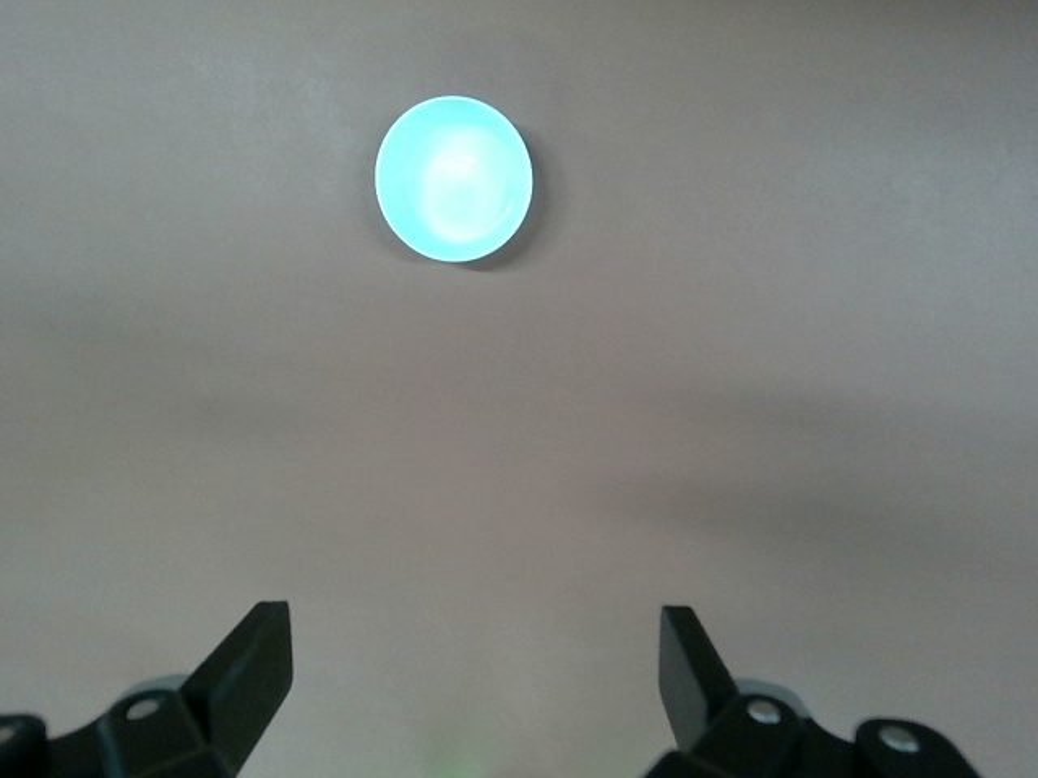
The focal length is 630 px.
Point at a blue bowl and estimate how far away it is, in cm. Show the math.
Position in the image: (451, 166)
Endpoints: (453, 96), (453, 261)
Span in the image = 261 - 96 = 165 px
True span ≈ 12.2 cm
Distance from the camera = focal length · true span / span in the image = 630 · 12.2 / 165 = 46.6 cm
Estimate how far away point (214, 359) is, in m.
0.564
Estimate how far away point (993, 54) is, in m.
0.464
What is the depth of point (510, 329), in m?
0.540
